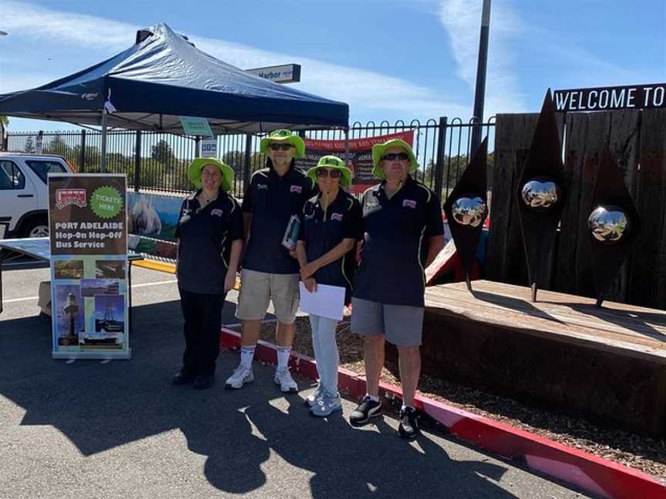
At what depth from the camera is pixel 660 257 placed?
17.4 ft

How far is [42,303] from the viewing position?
6.56 meters

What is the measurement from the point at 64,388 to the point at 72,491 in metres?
1.63

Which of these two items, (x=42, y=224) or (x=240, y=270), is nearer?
(x=240, y=270)

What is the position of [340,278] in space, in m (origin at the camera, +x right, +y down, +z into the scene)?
(0.05, 0.19, 4.07)

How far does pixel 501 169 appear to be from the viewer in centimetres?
632

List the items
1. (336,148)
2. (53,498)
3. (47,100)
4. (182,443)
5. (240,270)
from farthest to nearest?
1. (336,148)
2. (47,100)
3. (240,270)
4. (182,443)
5. (53,498)

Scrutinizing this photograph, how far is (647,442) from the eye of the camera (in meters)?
3.67

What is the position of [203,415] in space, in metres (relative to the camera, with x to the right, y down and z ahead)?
(-0.90, 1.15, 4.18)

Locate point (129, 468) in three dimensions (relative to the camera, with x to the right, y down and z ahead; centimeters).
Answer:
(-114, 123, 340)

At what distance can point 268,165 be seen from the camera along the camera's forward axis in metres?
4.58

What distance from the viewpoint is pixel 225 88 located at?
643 centimetres

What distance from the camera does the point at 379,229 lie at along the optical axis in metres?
3.79

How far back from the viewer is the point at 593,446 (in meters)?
3.68

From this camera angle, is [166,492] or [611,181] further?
[611,181]

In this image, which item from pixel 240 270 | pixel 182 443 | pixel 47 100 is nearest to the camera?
pixel 182 443

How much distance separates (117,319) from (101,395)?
3.02 ft

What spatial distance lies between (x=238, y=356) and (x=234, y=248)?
1501 millimetres

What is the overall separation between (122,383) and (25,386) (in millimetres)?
718

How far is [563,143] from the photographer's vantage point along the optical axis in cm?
589

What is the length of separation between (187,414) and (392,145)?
229 cm

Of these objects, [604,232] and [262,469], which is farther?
[604,232]

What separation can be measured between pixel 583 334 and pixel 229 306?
476 cm
